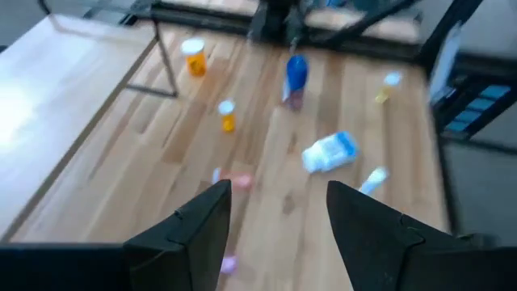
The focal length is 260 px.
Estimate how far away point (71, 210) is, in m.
0.41
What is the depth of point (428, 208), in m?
0.43
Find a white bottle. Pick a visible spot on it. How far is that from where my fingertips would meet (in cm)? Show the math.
Where the fingertips would meet: at (284, 193), depth ≈ 11.0 cm
White bottle: at (333, 152), depth ≈ 44.0 cm
Forward = object depth - fingertip depth = 44.0 - 11.0 = 33.0 cm
Right of the fingertips ≈ 11.3 cm
Down from the fingertips ≈ -1.1 cm
Total distance = √(forward² + right² + down²) = √(33.0² + 11.3² + (-1.1)²) = 34.9 cm
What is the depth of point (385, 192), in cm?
44.6
